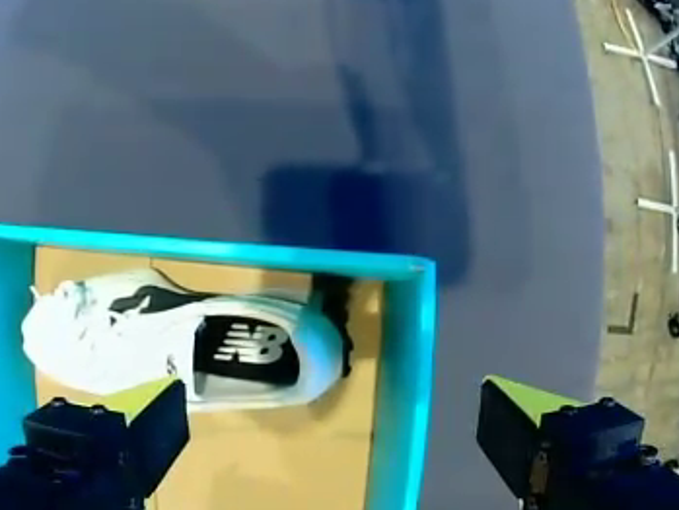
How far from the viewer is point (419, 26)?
14.78 inches

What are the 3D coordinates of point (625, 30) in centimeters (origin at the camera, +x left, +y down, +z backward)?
(-119.9, -90.5, -121.0)

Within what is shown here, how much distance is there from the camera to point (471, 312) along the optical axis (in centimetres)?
36.4

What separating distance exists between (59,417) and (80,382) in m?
0.264

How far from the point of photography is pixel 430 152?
14.54 inches

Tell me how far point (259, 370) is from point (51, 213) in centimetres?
27.6

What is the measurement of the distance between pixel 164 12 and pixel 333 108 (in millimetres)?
227

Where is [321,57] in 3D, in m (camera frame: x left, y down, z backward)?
(0.017, -0.192, -0.370)

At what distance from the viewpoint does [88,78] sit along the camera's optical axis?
1.182 feet

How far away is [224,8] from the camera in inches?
14.52

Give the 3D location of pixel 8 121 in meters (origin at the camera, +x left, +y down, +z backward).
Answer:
(0.396, -0.151, -0.354)

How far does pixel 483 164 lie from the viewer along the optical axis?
371 millimetres

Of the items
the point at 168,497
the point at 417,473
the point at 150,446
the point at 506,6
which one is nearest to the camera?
the point at 150,446

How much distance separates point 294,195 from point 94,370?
227 mm

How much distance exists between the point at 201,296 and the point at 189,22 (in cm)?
28.8

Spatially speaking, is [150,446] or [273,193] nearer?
[150,446]

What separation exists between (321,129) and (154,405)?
0.317 meters

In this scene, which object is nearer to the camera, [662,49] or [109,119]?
[109,119]

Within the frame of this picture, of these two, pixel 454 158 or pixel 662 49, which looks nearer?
pixel 454 158

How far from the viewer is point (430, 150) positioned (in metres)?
0.369

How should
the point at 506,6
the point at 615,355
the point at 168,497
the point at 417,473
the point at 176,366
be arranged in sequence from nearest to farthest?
the point at 417,473 → the point at 176,366 → the point at 168,497 → the point at 506,6 → the point at 615,355

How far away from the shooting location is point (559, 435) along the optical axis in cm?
7.1

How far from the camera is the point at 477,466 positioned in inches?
14.13
